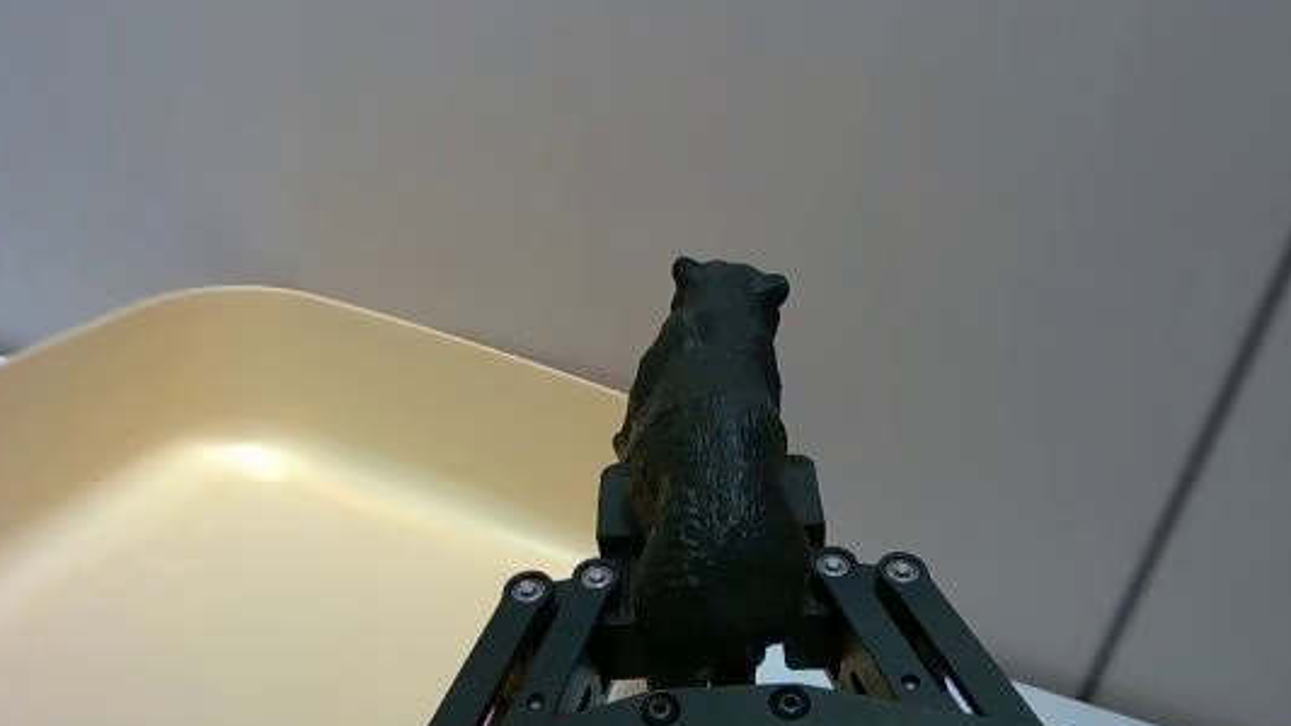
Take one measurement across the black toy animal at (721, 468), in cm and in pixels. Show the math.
True size ≈ 2.5 cm
Opposite edges: (625, 476), (782, 464)
Apparent size = sqrt((782 - 625)^2 + (476 - 464)^2) = 157 px
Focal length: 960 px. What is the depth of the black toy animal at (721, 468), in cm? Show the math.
Distance = focal length * true size / apparent size = 960 * 2.5 / 157 = 15.3 cm
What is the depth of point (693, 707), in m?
0.115
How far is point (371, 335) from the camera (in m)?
0.401
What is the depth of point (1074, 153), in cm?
30.0
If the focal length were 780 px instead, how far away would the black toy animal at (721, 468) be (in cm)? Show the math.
Distance = focal length * true size / apparent size = 780 * 2.5 / 157 = 12.4 cm
